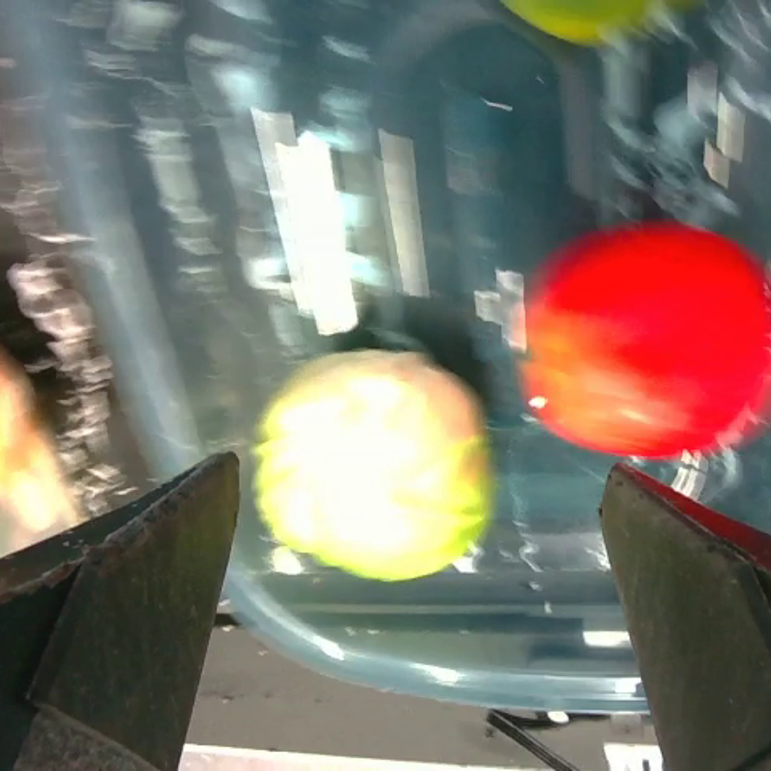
> If the camera image were accidentally flipped horizontally twice, which side of the gripper would the red fruit at column 660, row 333 be on, left or right?
[A] right [B] left
[A]
> Which word wrongly describes where the red fruit at column 660, row 333 is relative to the green fruit at column 371, row 448, left or right?
[A] left [B] right
[A]
